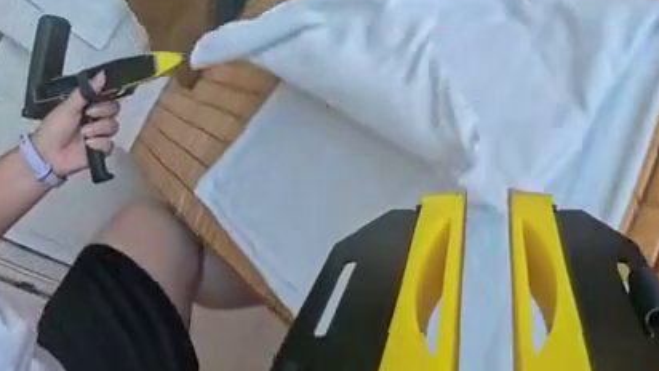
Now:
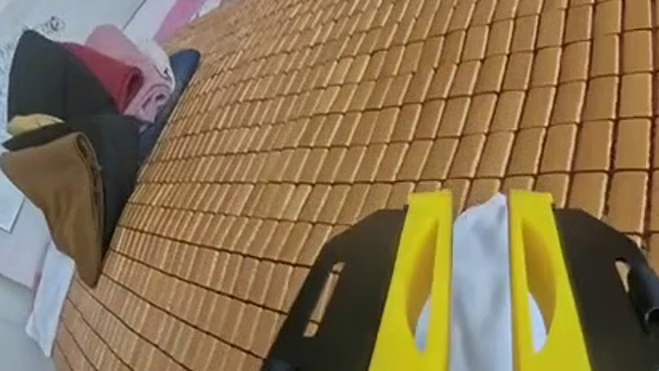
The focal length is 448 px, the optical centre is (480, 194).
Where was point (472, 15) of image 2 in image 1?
out of view
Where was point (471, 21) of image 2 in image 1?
out of view
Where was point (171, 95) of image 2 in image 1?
out of view
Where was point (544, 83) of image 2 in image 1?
out of view
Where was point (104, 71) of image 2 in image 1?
out of view
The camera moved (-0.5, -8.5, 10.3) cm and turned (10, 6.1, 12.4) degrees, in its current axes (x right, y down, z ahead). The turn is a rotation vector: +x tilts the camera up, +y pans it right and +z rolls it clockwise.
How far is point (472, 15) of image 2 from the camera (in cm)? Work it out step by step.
In image 1: out of view, so can't triangulate
Estimated depth ≈ 38.2 cm
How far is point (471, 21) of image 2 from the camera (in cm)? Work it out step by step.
In image 1: out of view, so can't triangulate
Estimated depth ≈ 37.8 cm
